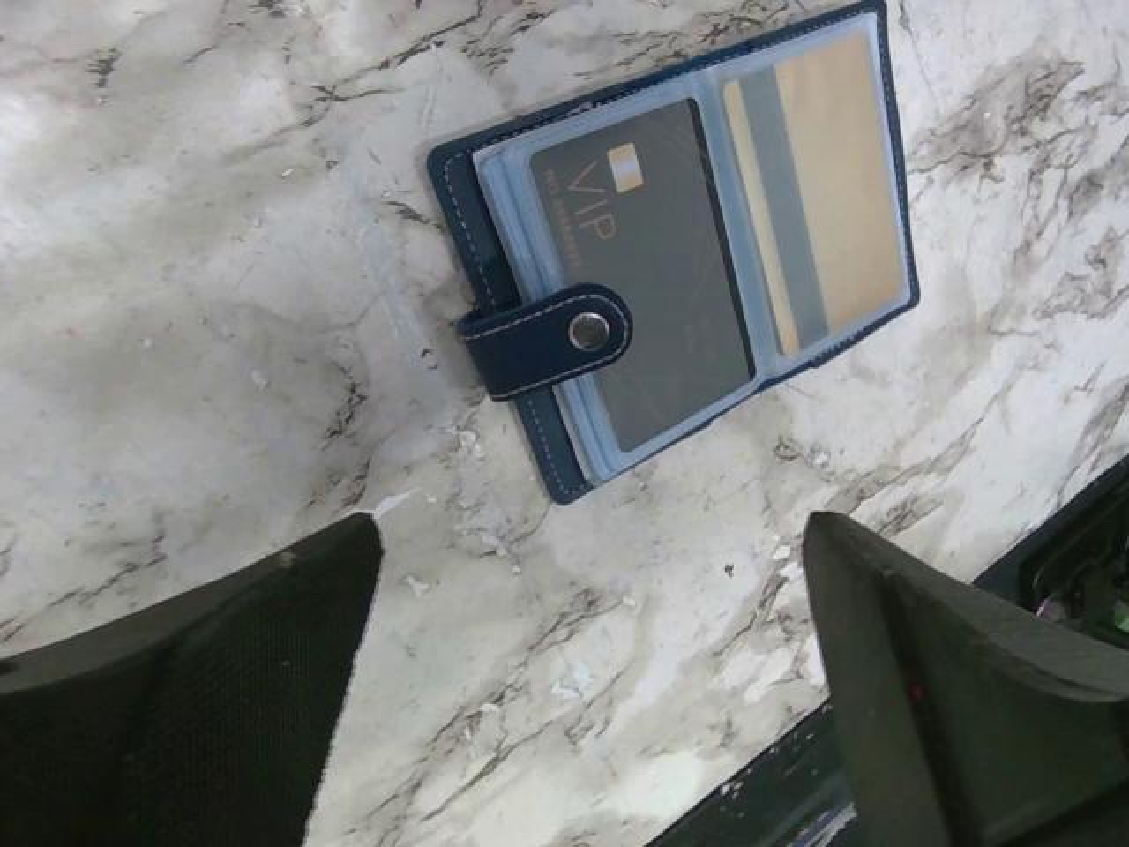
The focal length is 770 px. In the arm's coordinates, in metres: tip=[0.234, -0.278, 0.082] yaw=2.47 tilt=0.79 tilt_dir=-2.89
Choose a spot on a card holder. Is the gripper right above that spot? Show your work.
Card holder: at (674, 212)
Where the gripper would land: (460, 442)
Offset right in the image ≈ 0.060 m
Offset up in the image ≈ 0.060 m
Image right, in the arm's axes = (cos(yaw), sin(yaw)) = (cos(2.47), sin(2.47)) = (-0.783, 0.622)
Image up, in the arm's axes = (-sin(yaw), cos(yaw)) = (-0.622, -0.783)
Move = offset right × image right + offset up × image up = 0.060 × (-0.783, 0.622) + 0.060 × (-0.622, -0.783) = (-0.084, -0.010) m
New position = tip + move = (0.234, -0.278) + (-0.084, -0.010) = (0.150, -0.288) m
Length of the move = √((-0.084)² + (-0.010)²) = 0.085 m
Lined up (within 0.02 m)? 0.085 ≥ 0.02, so no
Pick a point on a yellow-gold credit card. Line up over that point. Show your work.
Yellow-gold credit card: at (805, 104)
Where the gripper would land: (460, 442)
Offset right in the image ≈ 0.106 m
Offset up in the image ≈ 0.092 m
Image right, in the arm's axes = (cos(yaw), sin(yaw)) = (cos(2.47), sin(2.47)) = (-0.783, 0.622)
Image up, in the arm's axes = (-sin(yaw), cos(yaw)) = (-0.622, -0.783)
Move = offset right × image right + offset up × image up = 0.106 × (-0.783, 0.622) + 0.092 × (-0.622, -0.783) = (-0.140, -0.006) m
New position = tip + move = (0.234, -0.278) + (-0.140, -0.006) = (0.094, -0.284) m
Length of the move = √((-0.140)² + (-0.006)²) = 0.140 m
Lined up already (within 0.02 m)? 0.140 ≥ 0.02, so no
